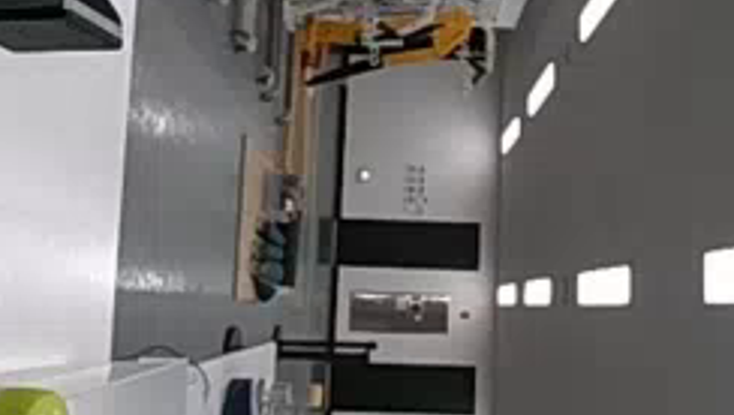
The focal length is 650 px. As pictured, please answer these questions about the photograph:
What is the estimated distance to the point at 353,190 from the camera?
776.5cm

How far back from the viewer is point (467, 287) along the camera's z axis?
8.114 meters

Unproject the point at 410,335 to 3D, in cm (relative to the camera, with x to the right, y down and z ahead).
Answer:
(54.5, 158.1, 794.6)

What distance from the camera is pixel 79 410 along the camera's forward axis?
47.7cm

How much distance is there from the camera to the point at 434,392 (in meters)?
7.984

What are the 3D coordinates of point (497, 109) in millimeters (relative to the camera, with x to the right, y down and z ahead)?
(1775, -1316, 8765)

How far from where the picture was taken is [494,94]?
8.797 m

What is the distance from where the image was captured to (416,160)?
8176mm

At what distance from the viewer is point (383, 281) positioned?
7859mm

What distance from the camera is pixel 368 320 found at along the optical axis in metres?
7.753

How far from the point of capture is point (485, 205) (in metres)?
8.484
